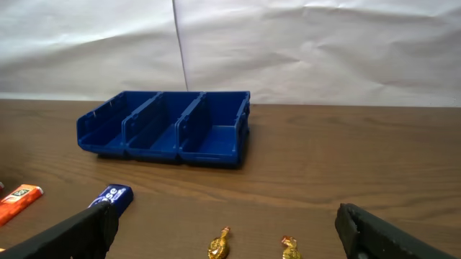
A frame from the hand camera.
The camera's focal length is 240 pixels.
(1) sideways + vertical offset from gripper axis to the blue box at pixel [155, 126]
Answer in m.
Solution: To center the blue box at pixel [155, 126] on the tool axis, the gripper moves 0.154 meters to the left and 0.141 meters down.
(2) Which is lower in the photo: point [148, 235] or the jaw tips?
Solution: Point [148, 235] is lower in the photo.
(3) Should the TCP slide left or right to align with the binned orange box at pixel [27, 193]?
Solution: left
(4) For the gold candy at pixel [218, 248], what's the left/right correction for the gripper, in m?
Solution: It's 0.014 meters to the left.
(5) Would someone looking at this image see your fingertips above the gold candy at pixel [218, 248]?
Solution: Yes.
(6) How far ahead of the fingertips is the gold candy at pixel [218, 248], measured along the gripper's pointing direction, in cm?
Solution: Still 9.2 centimeters.
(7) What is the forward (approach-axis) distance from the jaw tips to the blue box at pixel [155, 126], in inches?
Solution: Approximately 13.7 inches.
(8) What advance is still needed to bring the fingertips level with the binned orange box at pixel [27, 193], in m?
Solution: 0.189 meters or so.
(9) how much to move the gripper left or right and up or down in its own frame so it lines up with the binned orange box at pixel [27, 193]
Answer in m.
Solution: Shift 0.309 meters to the left and 0.176 meters down.
